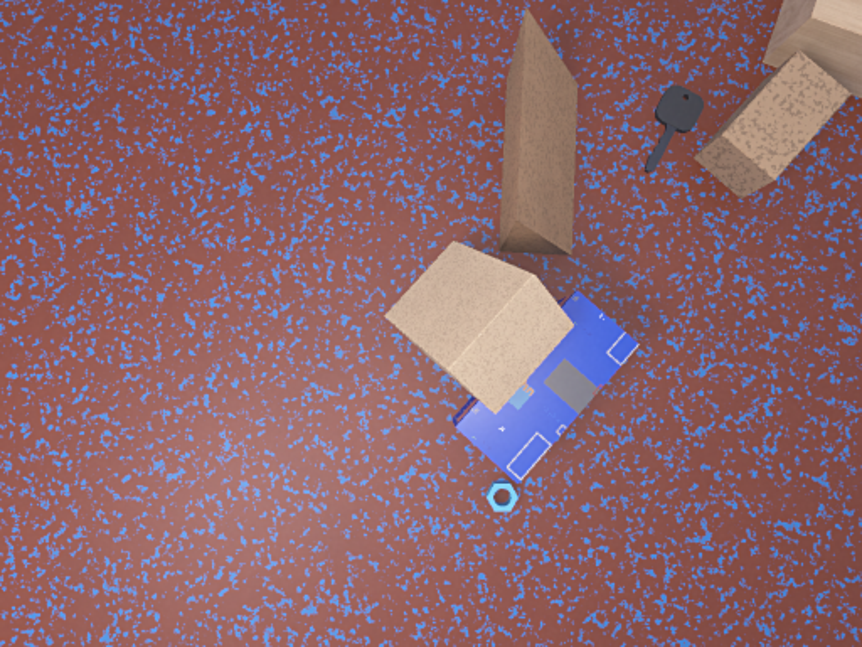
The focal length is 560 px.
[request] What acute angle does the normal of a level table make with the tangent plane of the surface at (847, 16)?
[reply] roughly 90°
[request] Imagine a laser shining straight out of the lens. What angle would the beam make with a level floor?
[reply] roughly 85°
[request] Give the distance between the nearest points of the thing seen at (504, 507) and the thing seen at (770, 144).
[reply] roughly 9.0 inches
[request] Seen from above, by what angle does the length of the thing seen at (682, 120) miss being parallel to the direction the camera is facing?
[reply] roughly 28°
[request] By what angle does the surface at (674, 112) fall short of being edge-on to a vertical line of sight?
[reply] roughly 90°
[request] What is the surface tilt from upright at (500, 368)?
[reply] roughly 54°
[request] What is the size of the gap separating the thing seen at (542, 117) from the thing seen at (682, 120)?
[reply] roughly 1.7 inches
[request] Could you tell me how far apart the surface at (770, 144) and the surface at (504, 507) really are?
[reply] roughly 10.2 inches
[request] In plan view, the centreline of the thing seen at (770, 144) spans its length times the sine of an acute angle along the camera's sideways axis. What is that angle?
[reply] roughly 42°
